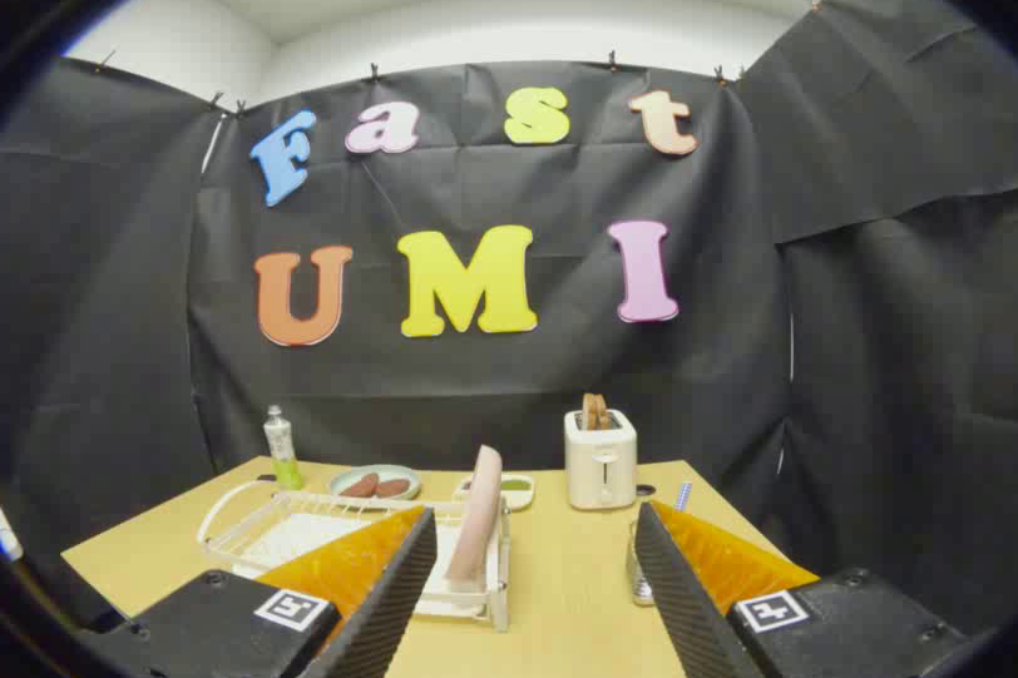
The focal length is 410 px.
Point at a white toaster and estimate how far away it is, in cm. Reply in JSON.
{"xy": [601, 448], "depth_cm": 65.8}
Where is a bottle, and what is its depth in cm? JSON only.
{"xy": [277, 429], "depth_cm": 69.2}
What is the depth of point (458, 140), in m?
0.962
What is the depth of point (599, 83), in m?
0.979
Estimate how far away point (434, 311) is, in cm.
98.3
